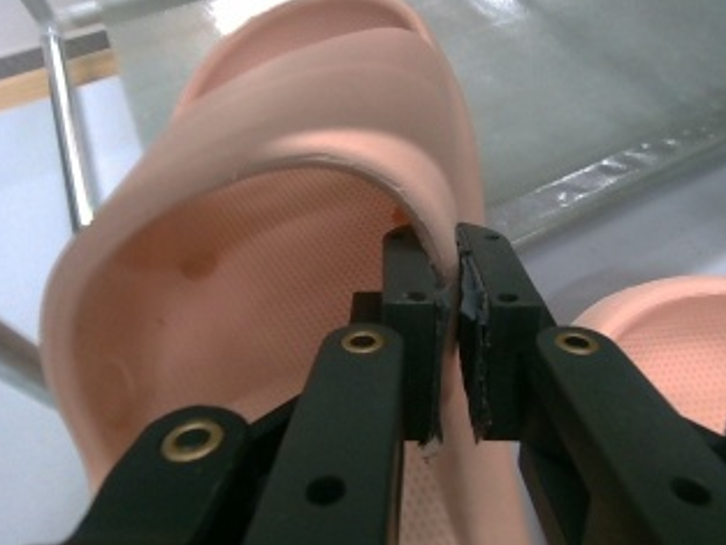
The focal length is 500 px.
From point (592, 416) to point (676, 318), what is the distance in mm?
73

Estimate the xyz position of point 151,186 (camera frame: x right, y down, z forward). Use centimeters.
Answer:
(-3.9, -1.6, 9.8)

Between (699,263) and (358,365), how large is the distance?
0.16 meters

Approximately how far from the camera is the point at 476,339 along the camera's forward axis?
8.4 centimetres

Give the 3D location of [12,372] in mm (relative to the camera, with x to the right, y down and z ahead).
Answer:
(-67, 19, 103)

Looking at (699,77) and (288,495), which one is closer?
(288,495)

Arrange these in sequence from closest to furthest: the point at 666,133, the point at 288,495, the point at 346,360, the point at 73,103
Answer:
the point at 288,495, the point at 346,360, the point at 666,133, the point at 73,103

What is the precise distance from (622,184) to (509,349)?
5.57 inches

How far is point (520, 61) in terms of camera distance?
244mm

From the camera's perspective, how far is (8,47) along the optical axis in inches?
11.63

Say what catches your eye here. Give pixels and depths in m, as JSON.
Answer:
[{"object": "slipper", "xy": [267, 216], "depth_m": 0.157}]

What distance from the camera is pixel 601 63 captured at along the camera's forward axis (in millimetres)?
236

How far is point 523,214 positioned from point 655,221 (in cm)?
5.2

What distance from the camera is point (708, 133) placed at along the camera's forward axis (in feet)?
0.66

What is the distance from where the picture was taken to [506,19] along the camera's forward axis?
26.5 cm

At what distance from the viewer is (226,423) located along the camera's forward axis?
0.07m

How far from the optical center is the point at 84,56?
0.28 m

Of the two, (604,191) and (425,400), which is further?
(604,191)
